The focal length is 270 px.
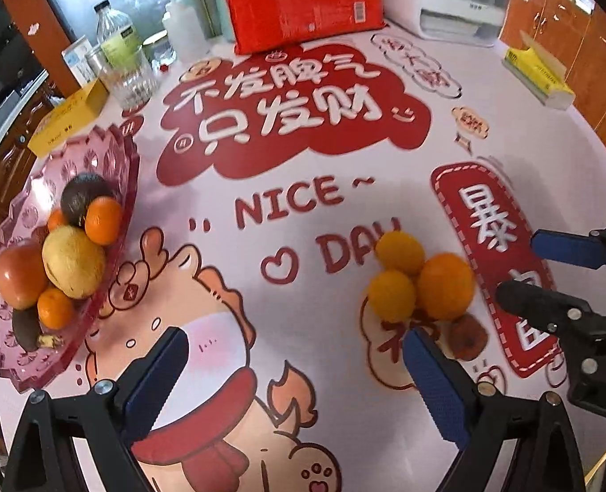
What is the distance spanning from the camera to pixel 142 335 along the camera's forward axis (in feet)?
0.620

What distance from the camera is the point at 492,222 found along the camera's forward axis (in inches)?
8.19

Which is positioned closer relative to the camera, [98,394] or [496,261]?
[98,394]

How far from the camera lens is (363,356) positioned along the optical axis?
6.84 inches

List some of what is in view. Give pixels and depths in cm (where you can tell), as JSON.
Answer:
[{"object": "glass jar", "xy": [127, 65]}, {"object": "red package", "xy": [303, 3]}, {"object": "wrinkled red-brown fruit", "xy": [467, 336], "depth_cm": 14.9}, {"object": "yellow pear", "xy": [71, 263], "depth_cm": 15.7}, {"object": "apple", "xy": [18, 276]}, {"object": "pink scalloped fruit tray", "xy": [22, 367]}]

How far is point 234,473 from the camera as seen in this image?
0.141 metres

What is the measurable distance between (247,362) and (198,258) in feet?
0.308

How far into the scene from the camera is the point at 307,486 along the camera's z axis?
135 mm

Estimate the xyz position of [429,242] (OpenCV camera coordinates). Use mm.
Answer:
(103, -3, 205)

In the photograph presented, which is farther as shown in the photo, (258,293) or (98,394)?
(258,293)

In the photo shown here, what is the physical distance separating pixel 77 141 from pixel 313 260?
301mm

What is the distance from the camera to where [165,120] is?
0.304 m

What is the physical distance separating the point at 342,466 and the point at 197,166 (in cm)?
29.3

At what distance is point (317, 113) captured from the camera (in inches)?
10.91

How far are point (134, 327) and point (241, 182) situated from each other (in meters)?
0.161

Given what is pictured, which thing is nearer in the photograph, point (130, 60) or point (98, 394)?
point (98, 394)

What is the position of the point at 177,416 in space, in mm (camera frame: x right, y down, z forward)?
(-94, 128, 161)

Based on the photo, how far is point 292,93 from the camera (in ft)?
0.977
